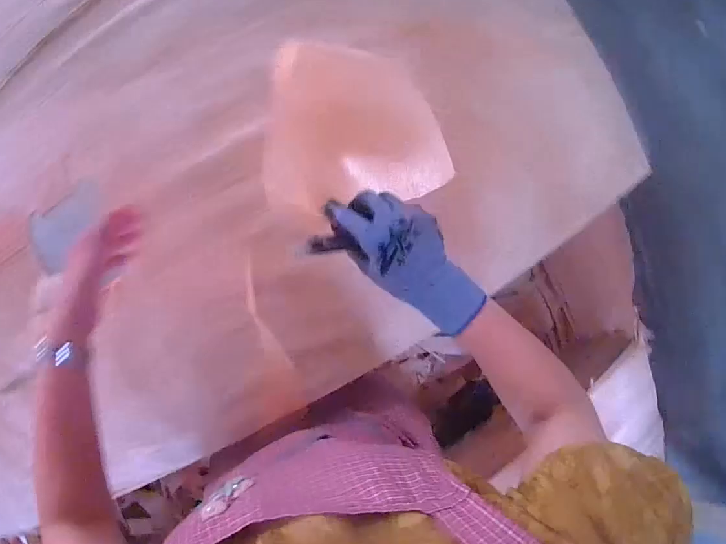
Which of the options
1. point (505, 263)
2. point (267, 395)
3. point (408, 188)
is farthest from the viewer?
point (505, 263)

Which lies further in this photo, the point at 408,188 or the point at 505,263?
the point at 505,263

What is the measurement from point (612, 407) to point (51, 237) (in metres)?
1.450

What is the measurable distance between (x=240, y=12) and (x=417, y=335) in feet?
1.787

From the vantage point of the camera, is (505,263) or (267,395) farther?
(505,263)

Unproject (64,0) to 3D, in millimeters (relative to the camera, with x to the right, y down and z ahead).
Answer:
(-444, -424, 370)

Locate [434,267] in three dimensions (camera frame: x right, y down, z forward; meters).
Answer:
(0.073, -0.004, 0.401)

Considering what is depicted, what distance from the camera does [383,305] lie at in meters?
0.571

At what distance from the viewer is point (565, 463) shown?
250 millimetres

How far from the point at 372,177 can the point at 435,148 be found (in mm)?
96

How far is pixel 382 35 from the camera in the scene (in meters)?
0.499

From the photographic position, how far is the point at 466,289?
0.398m

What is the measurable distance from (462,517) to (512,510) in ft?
0.133

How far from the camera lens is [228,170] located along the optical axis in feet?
1.619

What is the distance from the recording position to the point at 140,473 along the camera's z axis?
51.9 cm

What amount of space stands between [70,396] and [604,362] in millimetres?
1576

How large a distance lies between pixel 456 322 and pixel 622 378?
1050 mm

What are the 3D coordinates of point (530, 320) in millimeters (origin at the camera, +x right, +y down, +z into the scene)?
(693, 199, 1532)

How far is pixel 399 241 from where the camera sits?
38.0cm

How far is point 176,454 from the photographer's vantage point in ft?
1.752

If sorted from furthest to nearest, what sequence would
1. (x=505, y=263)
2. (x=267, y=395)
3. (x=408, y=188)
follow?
1. (x=505, y=263)
2. (x=267, y=395)
3. (x=408, y=188)

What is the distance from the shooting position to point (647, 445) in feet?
3.426
